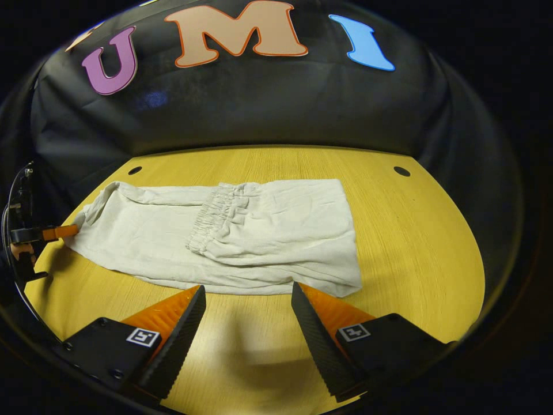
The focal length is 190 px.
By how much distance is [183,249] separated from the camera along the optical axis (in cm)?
25.3

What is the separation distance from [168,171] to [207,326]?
0.505 metres

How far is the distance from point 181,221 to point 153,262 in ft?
0.348

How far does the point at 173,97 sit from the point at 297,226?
1.782 feet

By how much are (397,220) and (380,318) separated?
29.8cm

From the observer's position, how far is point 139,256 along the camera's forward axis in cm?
23.9

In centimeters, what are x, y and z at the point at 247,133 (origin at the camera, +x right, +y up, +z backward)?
(-8.3, 26.5, -53.9)

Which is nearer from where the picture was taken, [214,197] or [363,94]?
[214,197]

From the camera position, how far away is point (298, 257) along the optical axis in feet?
0.706

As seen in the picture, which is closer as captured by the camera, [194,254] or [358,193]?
[194,254]

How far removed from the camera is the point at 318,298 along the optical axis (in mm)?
119

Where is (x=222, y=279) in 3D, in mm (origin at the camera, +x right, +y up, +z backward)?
(-66, -104, -214)

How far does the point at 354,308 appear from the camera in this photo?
100mm

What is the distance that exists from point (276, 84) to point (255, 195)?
1.218 feet

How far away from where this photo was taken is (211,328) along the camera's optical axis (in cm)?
17.0

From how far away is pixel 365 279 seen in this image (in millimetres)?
224

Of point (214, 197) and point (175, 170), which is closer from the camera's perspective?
point (214, 197)

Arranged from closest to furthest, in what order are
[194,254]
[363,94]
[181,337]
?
[181,337] < [194,254] < [363,94]

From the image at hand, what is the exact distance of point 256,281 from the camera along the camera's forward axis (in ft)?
0.694

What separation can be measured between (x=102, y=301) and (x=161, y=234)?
0.603 feet

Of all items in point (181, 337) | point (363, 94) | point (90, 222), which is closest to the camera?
point (181, 337)

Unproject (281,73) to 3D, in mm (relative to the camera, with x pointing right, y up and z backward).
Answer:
(35, 411, -382)

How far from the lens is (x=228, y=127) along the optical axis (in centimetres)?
51.7
